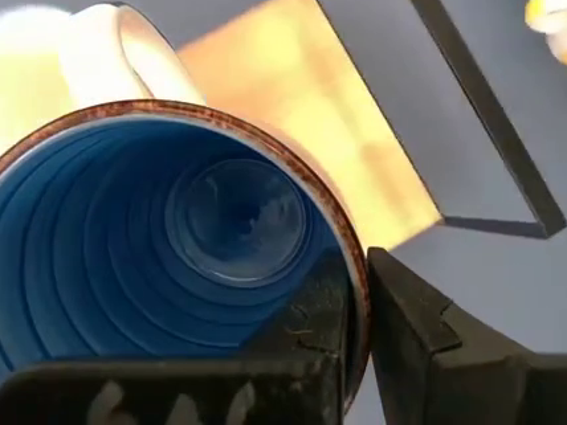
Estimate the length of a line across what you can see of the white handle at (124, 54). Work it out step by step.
Actual span ≈ 3.1 cm
Opposite edges: (60, 57), (174, 52)
Span in the image = √((174 − 60)² + (57 − 52)²) = 114 px
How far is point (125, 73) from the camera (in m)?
0.103
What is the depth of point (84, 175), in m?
0.112
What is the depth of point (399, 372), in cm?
7.1
